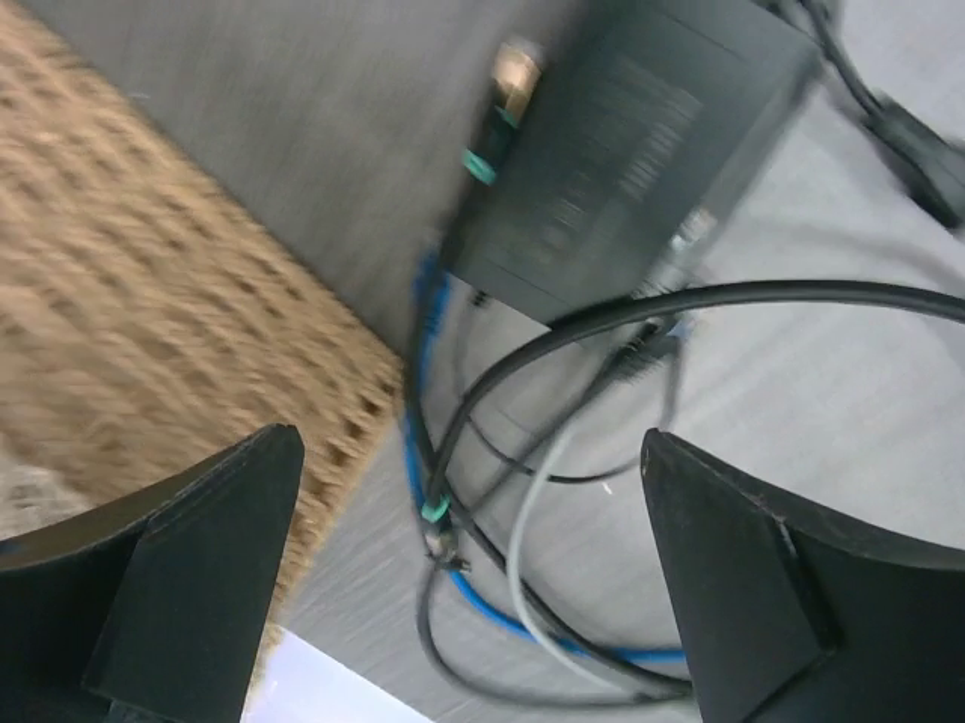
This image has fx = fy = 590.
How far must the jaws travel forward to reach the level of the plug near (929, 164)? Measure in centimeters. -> 7.7 centimeters
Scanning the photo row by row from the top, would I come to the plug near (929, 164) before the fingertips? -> Yes
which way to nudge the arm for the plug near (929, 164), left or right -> Right
